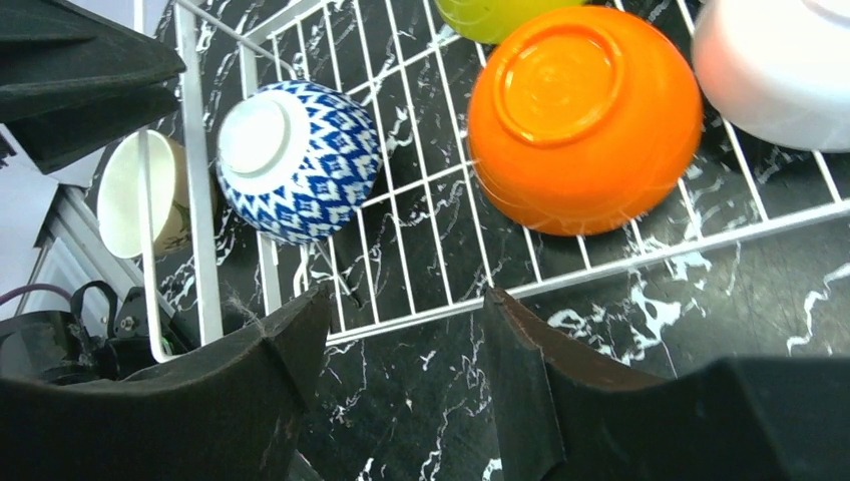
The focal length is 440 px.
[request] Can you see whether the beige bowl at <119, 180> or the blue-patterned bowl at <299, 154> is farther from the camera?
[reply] the beige bowl
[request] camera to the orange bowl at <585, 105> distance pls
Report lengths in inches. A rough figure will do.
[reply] 7 in
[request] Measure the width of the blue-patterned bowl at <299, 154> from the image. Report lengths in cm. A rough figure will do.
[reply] 10 cm
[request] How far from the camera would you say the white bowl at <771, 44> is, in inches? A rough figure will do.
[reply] 6 in
